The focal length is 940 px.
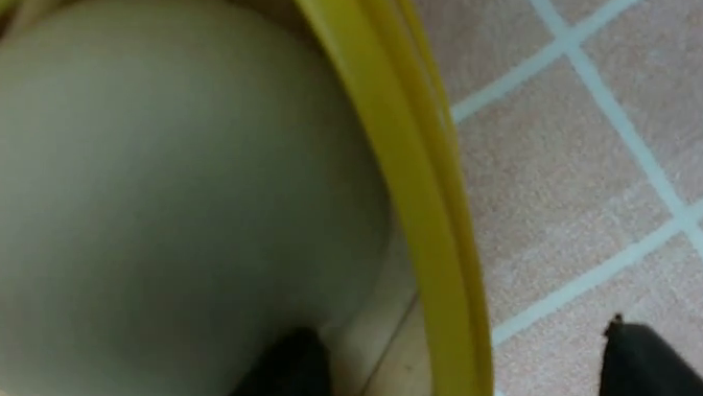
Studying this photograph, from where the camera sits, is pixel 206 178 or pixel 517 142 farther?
pixel 517 142

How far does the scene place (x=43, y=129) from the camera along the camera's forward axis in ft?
0.32

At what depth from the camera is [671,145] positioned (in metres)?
0.15

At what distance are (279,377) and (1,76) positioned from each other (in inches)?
1.67

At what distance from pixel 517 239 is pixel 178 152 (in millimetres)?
73

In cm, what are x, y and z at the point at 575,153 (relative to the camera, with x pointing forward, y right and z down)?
(14.8, 3.6, -0.7)

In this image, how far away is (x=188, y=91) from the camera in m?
0.10

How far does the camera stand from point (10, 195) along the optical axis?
0.10 metres

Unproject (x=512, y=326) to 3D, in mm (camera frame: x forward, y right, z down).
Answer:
(161, 28, 22)

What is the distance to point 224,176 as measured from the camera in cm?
9.9

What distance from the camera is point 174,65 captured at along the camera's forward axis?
0.324ft

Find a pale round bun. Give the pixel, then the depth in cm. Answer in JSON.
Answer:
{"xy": [138, 204], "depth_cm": 9.9}

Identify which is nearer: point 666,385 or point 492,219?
point 666,385

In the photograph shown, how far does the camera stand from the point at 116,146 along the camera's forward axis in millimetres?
98

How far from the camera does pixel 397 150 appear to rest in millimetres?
91

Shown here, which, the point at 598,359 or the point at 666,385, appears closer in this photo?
the point at 666,385

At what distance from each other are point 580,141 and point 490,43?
2.2 centimetres

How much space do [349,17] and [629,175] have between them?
79 mm
